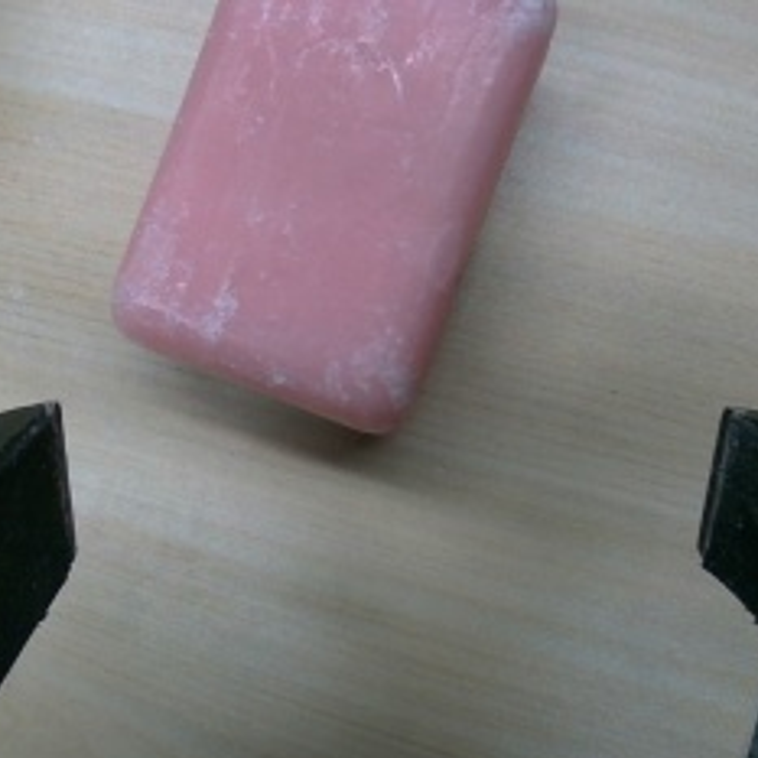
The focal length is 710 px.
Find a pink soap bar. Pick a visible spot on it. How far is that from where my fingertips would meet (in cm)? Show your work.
Where the fingertips would meet: at (380, 431), depth: about 11.2 cm
Pink soap bar: at (352, 115), depth: about 10.6 cm
Forward = object depth - fingertip depth = 10.6 - 11.2 = -0.6 cm
Right of the fingertips: about -0.4 cm
Down from the fingertips: about -4.8 cm
Distance = sqrt(forward^2 + right^2 + down^2) = sqrt((-0.6)^2 + (-0.4)^2 + (-4.8)^2) = 4.9 cm
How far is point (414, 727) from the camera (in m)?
0.136
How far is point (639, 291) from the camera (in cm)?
13.0
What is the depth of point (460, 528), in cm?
13.4
